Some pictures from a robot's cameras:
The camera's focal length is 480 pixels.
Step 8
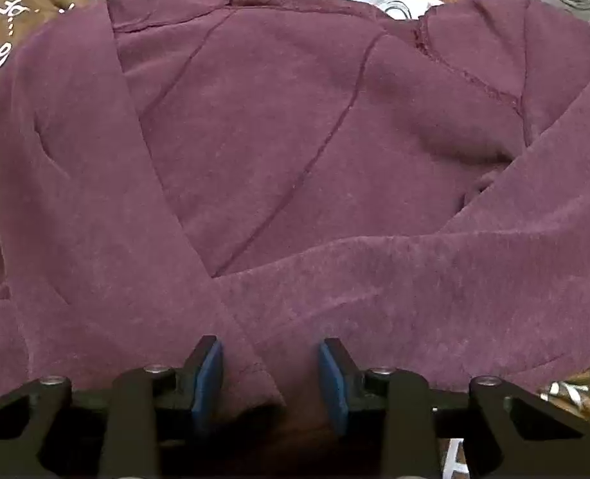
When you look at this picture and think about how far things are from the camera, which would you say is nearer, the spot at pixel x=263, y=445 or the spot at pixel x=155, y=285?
the spot at pixel x=263, y=445

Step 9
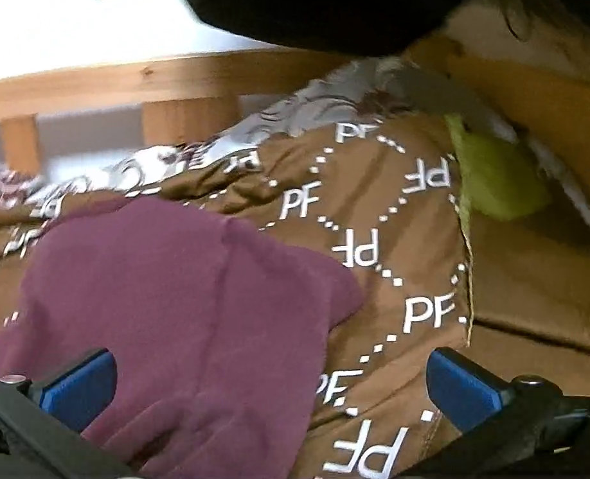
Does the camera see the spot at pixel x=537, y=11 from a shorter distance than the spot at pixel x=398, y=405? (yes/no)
no

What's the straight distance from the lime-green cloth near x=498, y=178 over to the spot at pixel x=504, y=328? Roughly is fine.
about 13 cm

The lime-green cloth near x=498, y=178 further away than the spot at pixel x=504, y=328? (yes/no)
yes

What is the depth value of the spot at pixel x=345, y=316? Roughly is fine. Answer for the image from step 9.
about 27 cm

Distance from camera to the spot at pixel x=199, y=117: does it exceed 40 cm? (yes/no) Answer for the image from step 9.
yes

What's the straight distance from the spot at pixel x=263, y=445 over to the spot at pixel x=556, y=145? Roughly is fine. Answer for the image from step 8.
about 19 cm

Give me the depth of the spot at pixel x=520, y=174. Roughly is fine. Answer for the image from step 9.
about 34 cm

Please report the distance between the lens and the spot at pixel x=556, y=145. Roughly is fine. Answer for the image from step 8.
about 20 cm

